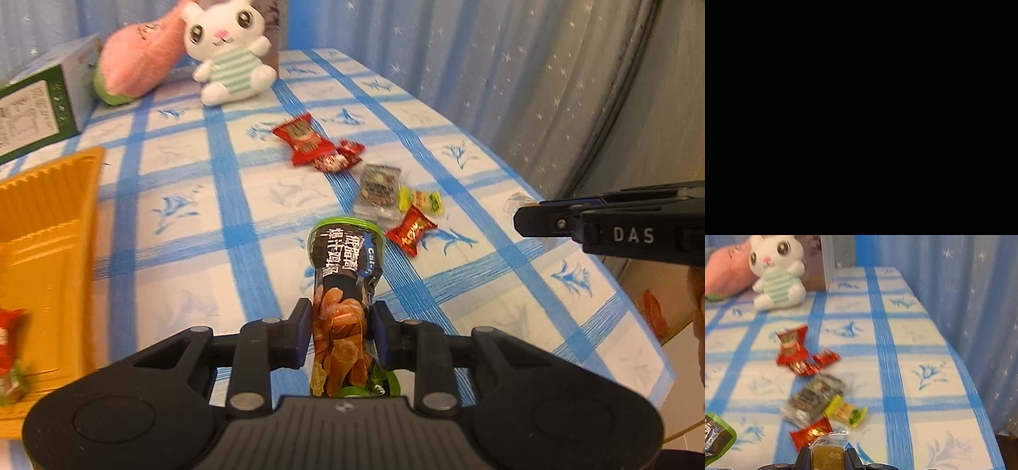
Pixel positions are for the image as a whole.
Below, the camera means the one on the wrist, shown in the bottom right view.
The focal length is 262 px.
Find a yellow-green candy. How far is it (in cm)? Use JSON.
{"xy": [845, 412], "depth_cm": 30.2}
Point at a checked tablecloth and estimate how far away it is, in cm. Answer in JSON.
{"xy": [918, 402], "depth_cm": 31.7}
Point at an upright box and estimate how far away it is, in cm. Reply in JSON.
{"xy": [819, 244], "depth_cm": 50.4}
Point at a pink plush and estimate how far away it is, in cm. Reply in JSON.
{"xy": [723, 270], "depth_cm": 55.3}
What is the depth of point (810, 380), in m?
0.336
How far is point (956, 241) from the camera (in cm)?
56.7
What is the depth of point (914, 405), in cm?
31.4
